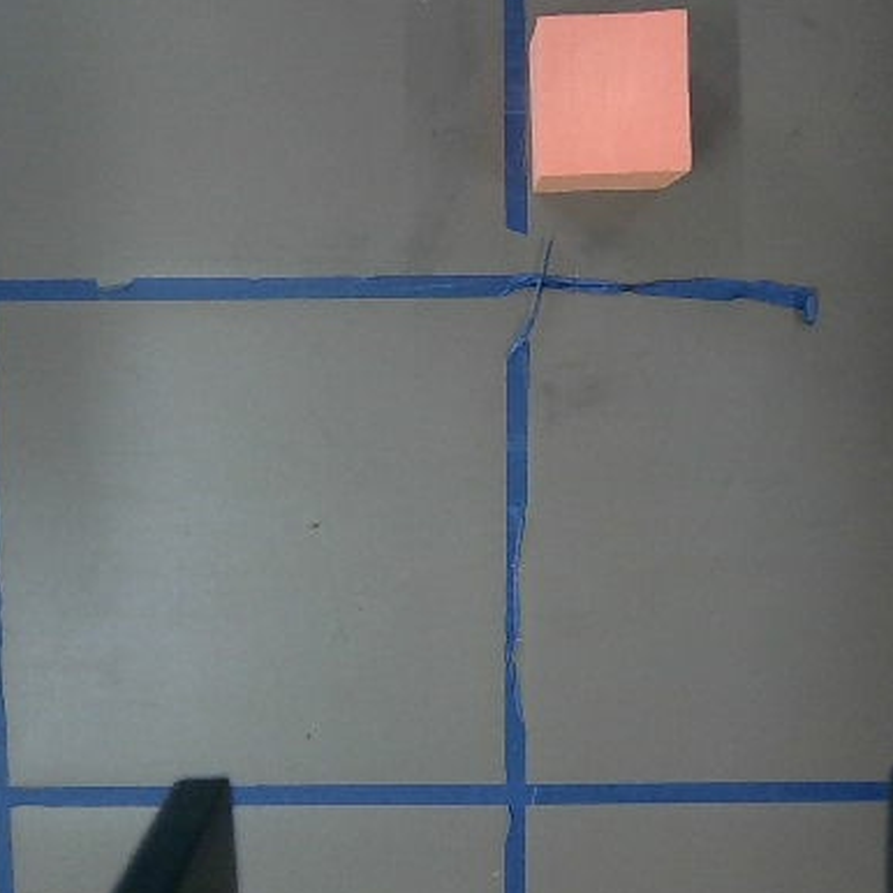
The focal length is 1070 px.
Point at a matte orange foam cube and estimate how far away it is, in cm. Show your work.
Pixel: (611, 72)
Endpoints: (533, 102), (688, 99)
Apparent size = √((688 - 533)² + (102 - 99)²) = 155 px
True size ≈ 6.0 cm
Depth = focal length · true size / apparent size = 1070 · 6.0 / 155 = 41.4 cm
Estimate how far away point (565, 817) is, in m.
0.505
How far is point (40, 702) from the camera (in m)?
0.500
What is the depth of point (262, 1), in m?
0.471
